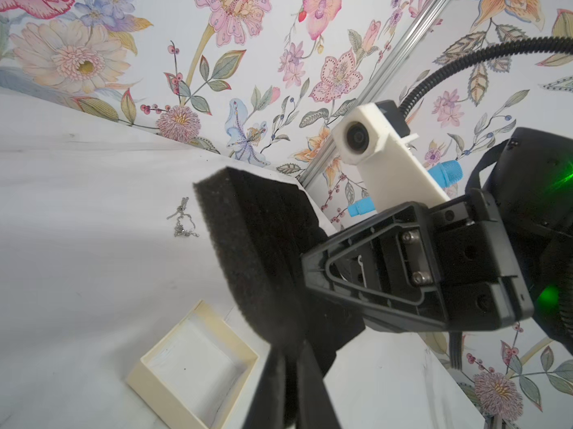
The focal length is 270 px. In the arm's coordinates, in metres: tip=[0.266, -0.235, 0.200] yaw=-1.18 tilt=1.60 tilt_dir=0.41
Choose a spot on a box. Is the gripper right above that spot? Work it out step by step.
Box: pixel (189, 377)
Where the gripper would land: below the picture
Offset right in the picture: about 0.017 m
Offset up in the picture: about 0.104 m
Picture right, in the arm's axes = (cos(yaw), sin(yaw)) = (cos(-1.18), sin(-1.18)) = (0.381, -0.925)
Picture up, in the arm's axes = (-sin(yaw), cos(yaw)) = (0.925, 0.381)
Move = offset right * picture right + offset up * picture up = 0.017 * (0.381, -0.925) + 0.104 * (0.925, 0.381) = (0.103, 0.024) m
New position = tip + move = (0.266, -0.235) + (0.103, 0.024) = (0.369, -0.211) m
Length of the move = sqrt(0.103^2 + 0.024^2) = 0.106 m
Lined up (within 0.02 m)? 0.106 >= 0.02, so no
